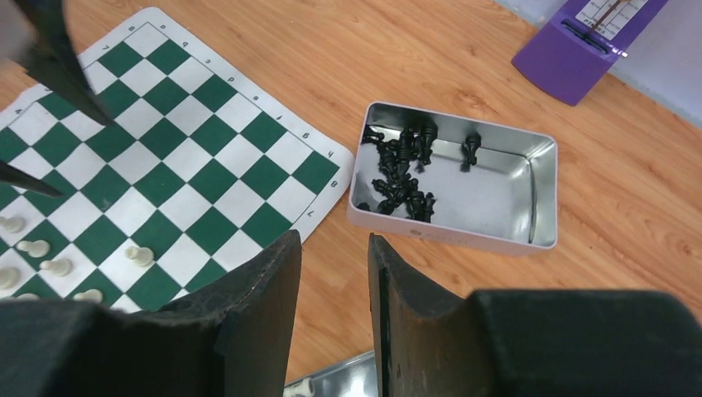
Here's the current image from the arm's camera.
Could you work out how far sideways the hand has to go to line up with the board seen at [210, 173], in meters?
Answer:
left by 0.135 m
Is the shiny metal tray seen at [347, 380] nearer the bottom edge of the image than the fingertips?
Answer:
yep
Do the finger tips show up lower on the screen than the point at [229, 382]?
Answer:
nope
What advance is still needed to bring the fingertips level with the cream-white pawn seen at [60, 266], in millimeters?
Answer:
74 mm
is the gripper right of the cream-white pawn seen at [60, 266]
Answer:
yep
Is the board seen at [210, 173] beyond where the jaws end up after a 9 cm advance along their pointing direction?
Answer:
yep
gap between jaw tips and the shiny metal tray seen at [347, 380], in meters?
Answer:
0.216 m
